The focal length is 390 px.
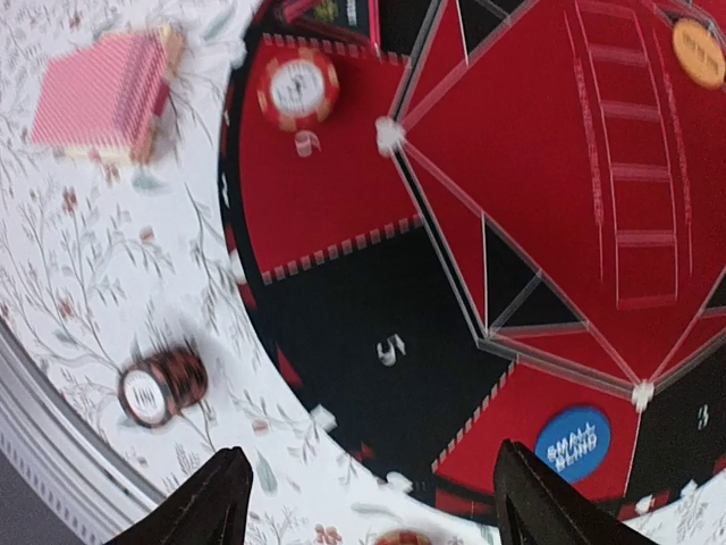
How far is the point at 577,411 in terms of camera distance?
183 mm

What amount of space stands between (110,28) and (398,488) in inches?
14.68

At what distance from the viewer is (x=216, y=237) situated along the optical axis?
8.02 inches

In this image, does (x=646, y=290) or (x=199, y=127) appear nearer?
(x=646, y=290)

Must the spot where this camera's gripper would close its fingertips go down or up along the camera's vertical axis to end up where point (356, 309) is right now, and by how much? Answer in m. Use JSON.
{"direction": "up", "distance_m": 0.033}

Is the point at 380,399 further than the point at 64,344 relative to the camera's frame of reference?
No

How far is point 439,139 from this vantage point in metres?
0.187

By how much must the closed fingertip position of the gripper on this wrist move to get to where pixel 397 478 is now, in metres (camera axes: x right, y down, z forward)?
(0.017, 0.065, 0.103)

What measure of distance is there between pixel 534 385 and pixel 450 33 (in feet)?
0.647

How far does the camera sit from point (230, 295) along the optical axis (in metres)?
0.204

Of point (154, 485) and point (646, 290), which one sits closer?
point (646, 290)

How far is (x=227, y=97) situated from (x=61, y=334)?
20.5 centimetres

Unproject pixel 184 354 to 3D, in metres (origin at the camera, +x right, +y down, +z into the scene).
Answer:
(-0.101, 0.047, 0.198)

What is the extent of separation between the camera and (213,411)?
20.8 cm

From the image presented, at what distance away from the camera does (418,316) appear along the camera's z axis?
192 mm

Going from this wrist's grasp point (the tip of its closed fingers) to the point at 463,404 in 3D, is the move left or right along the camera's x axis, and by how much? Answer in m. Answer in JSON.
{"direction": "right", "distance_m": 0.050}

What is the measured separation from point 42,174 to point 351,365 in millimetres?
270

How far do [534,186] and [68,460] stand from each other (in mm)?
386

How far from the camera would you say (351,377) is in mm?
196

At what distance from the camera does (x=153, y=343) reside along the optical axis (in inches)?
8.28

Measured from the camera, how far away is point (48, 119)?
0.584 ft

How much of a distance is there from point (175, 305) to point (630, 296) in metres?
0.259

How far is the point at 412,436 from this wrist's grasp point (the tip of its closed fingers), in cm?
11.0

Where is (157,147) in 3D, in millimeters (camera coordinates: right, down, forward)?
(-128, -75, 206)

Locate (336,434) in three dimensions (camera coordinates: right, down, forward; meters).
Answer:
(-0.016, 0.089, 0.198)
